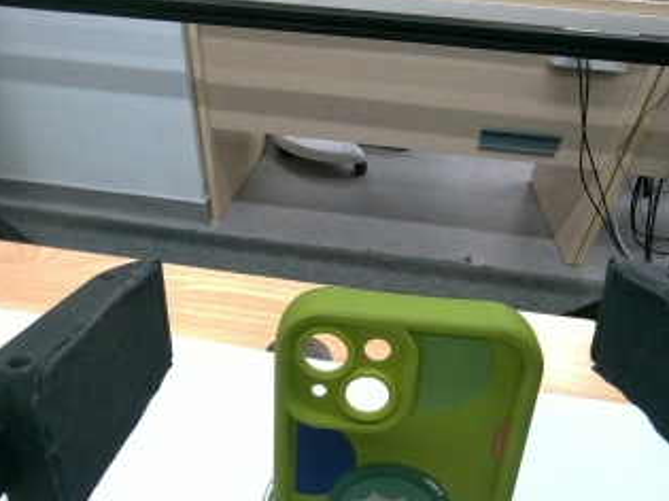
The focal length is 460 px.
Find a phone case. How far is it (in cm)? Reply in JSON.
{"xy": [406, 402], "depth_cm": 13.3}
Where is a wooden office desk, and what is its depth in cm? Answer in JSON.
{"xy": [444, 88], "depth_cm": 121.2}
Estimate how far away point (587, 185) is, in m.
1.288
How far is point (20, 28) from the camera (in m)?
1.259
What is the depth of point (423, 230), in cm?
161.0
